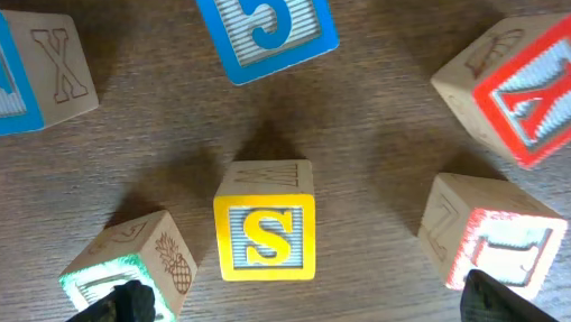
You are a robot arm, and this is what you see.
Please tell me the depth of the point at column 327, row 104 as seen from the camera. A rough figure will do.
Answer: 13cm
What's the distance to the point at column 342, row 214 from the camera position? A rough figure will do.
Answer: 14cm
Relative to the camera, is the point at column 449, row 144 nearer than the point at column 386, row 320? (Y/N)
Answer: Y
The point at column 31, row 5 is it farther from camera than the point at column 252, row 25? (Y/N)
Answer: Y
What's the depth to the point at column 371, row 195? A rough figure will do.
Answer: 14cm
